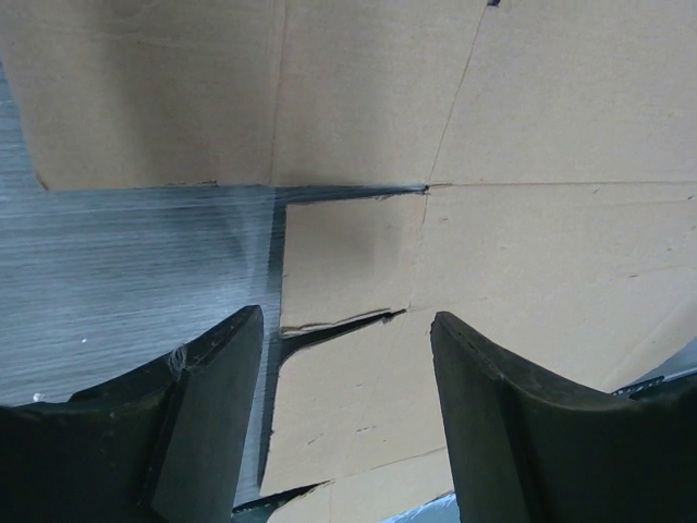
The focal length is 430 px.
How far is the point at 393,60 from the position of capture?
0.417 ft

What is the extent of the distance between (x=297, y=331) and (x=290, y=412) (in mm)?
62

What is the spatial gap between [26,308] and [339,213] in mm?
108

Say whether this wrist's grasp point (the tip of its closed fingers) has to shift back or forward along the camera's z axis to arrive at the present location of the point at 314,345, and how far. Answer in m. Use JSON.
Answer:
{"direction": "forward", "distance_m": 0.049}

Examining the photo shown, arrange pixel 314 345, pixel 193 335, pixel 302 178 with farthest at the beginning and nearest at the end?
pixel 314 345
pixel 193 335
pixel 302 178

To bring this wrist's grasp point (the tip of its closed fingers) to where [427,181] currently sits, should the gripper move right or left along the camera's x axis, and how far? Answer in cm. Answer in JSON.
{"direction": "right", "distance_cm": 3.2}

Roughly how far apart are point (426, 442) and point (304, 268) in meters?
0.218

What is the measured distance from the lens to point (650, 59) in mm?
162

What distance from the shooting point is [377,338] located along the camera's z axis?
213mm

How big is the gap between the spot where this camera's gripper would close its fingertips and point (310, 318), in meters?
0.041

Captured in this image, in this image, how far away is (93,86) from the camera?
0.342 ft

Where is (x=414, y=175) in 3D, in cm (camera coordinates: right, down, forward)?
(2.4, -3.2, 15.7)

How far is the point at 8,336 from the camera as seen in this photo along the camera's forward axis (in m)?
0.140

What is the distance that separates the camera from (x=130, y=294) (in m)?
0.146

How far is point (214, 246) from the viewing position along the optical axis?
14.6cm

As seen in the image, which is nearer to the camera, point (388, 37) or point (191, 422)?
point (191, 422)

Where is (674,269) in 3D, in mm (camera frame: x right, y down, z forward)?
(222, 4, 287)

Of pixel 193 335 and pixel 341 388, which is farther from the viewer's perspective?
pixel 341 388

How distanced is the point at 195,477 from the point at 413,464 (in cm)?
29.1

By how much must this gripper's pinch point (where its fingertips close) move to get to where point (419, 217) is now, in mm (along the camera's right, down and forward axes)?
(31, -35, 22)

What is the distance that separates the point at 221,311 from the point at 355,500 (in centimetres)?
25.5

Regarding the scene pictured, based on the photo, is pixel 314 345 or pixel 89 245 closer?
pixel 89 245

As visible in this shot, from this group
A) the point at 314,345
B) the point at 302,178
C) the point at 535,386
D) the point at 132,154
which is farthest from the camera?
the point at 314,345

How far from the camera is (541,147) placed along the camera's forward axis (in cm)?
17.1

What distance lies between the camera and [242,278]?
15.9cm

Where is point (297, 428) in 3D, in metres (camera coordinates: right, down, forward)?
(-0.029, 0.093, 0.239)
